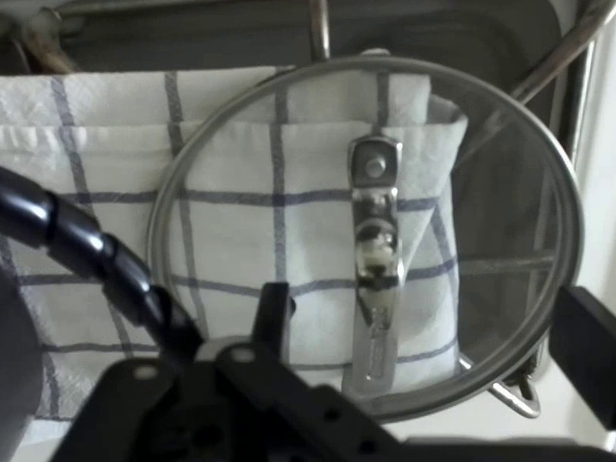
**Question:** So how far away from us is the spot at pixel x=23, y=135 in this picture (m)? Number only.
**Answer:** 0.215

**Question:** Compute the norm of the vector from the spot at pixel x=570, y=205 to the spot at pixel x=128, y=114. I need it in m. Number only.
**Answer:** 0.167

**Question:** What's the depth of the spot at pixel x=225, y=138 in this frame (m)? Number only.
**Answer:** 0.212

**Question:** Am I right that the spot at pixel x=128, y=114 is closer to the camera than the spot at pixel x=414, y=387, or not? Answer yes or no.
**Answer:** Yes

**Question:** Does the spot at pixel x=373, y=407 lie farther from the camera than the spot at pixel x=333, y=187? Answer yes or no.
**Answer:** Yes

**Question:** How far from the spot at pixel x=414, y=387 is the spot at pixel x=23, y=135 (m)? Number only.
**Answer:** 0.191

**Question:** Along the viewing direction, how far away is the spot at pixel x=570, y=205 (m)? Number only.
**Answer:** 0.215

